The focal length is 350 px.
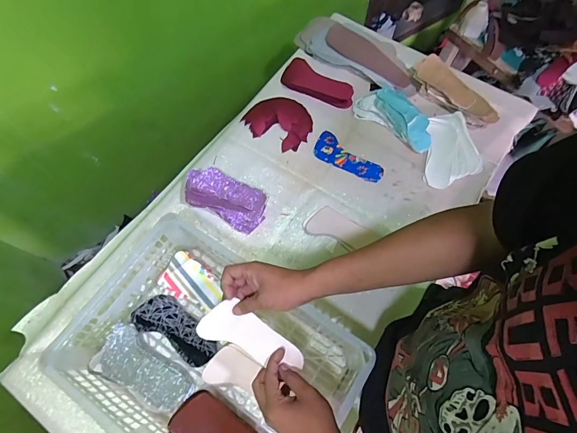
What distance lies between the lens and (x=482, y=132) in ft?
2.746

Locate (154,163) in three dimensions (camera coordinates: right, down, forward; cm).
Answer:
(-51.4, -20.4, 133.8)

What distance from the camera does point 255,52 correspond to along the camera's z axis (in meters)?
1.137

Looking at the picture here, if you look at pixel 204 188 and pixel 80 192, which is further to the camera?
pixel 80 192

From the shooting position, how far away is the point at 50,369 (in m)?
0.531

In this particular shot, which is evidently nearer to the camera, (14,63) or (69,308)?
(69,308)

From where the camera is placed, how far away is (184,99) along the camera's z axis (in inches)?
45.82

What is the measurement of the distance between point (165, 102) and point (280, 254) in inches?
28.43

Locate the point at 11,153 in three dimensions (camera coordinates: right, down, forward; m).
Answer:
(-0.765, -0.173, 0.960)

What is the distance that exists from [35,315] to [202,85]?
0.817m

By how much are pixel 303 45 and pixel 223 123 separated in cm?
48.1

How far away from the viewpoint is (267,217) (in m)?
0.787

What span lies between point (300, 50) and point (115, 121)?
0.601 m

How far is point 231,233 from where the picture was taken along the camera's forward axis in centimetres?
77.0

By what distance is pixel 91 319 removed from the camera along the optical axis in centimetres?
58.6

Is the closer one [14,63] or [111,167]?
[14,63]

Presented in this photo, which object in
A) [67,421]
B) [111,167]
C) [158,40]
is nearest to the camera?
[67,421]

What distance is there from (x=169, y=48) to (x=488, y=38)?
0.984m

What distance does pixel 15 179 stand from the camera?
1028mm

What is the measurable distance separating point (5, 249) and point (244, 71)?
990 mm

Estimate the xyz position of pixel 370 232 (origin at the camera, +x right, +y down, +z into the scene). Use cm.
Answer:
(18.1, 3.6, 76.1)

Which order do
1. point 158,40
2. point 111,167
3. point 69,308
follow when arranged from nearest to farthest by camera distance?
point 69,308
point 158,40
point 111,167

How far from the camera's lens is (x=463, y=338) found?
0.327 m
